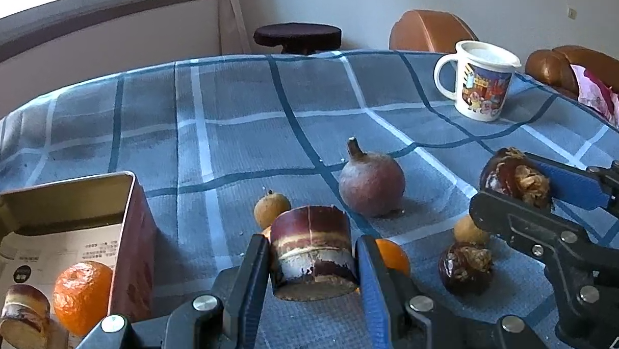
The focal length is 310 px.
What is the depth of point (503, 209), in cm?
10.6
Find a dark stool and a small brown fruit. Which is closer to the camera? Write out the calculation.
Dark stool: at (299, 37), depth ≈ 194.0 cm
Small brown fruit: at (271, 205), depth ≈ 21.0 cm
Comparison: 21.0 < 194.0
Answer: small brown fruit
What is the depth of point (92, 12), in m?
1.01
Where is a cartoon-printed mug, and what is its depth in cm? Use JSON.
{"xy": [486, 67], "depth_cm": 34.7}
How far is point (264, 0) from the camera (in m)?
2.33
